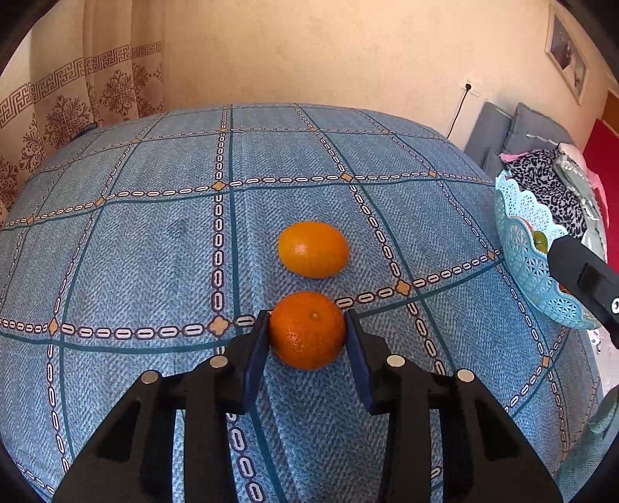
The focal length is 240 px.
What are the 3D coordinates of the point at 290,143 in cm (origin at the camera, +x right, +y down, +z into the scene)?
(-2.0, -13.3, 26.2)

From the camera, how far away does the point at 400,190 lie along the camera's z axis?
0.235 m

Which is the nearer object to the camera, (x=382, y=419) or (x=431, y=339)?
(x=382, y=419)

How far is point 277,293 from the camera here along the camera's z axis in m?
0.143

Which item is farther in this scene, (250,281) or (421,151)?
(421,151)

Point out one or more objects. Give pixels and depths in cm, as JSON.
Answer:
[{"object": "blue checked counter", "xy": [155, 240], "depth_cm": 15.2}]

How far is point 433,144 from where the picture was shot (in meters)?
0.332

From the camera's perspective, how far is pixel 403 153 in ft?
0.950

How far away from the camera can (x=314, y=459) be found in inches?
3.38

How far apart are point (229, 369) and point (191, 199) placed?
0.157m

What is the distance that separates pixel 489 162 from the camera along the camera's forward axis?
1.025m

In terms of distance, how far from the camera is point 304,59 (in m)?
0.736

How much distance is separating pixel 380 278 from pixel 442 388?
0.104 meters

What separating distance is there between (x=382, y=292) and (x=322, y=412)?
8.8cm

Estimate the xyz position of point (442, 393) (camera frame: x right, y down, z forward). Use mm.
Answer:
(47, 47, 62)

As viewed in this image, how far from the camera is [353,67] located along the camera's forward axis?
0.786m

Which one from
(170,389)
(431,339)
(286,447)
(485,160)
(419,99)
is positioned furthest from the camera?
(485,160)

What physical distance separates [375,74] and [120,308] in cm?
118.7
